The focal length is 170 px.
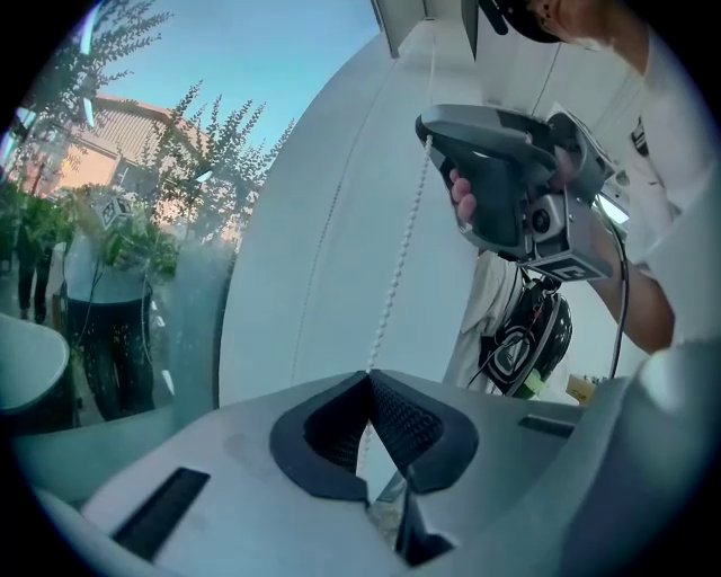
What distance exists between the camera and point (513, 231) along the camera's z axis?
112mm

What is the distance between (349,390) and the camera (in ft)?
0.264

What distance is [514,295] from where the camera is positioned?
0.452 metres

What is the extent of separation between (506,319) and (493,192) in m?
0.537

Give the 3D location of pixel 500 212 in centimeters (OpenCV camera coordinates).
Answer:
(11.7, -6.4, 11.2)

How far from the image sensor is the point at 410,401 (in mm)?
66

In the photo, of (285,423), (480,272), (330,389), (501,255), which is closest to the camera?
(285,423)

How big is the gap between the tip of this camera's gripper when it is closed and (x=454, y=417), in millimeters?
65

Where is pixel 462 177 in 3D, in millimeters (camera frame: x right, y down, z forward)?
(81, -90, 111)

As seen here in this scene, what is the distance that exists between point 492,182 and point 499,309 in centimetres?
51.5

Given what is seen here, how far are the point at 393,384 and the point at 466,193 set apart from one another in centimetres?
14.8

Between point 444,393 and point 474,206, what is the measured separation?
0.136 meters

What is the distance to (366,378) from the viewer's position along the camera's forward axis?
0.094 m

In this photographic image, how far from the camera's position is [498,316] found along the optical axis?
463 mm

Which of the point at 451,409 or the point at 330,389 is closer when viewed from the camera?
the point at 451,409

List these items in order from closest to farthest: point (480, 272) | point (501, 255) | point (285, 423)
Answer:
point (285, 423) < point (501, 255) < point (480, 272)

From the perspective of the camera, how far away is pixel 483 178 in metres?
0.106

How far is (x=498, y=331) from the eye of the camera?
1.531 ft

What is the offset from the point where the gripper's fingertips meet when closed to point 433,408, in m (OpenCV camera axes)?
(0.022, -0.003, -0.051)

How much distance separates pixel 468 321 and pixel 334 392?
54.7cm

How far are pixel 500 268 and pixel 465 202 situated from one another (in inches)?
19.69

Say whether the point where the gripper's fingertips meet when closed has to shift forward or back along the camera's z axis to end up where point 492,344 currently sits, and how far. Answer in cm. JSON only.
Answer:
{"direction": "forward", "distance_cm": 36.6}

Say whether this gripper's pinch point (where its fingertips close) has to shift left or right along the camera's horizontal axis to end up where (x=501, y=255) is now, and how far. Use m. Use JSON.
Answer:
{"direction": "right", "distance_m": 0.124}

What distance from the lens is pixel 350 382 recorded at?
3.41 inches

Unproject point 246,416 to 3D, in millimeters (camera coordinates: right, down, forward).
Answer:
(-44, 49, 49)

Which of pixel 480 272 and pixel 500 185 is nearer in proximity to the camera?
pixel 500 185

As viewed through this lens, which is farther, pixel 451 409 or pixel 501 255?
pixel 501 255
